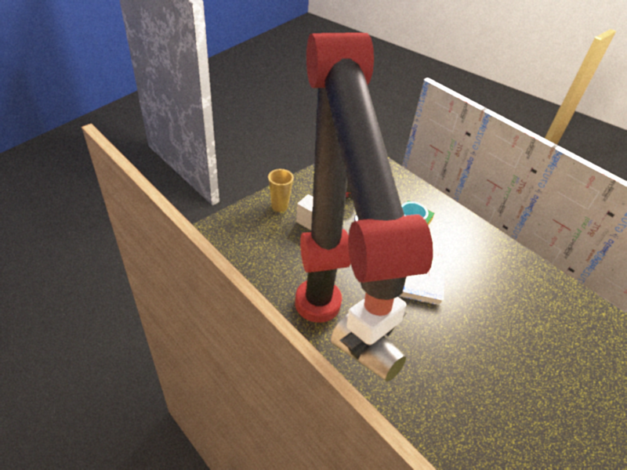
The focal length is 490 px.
Of the cup seen at <280, 190> and the spot at <414, 348>, the camera is farther from the cup seen at <280, 190>.
In this image, the depth of the spot at <383, 353> is roughly 0.8 m.
The spot at <274, 178> lies at roughly 1.4 m from the camera.
The camera sees the spot at <308, 222> at a depth of 1.4 m.
In the depth comparison of the spot at <438, 265> and the spot at <429, 258>, the closer one is the spot at <429, 258>.
The range from the camera to the spot at <339, 78> is 0.8 m.
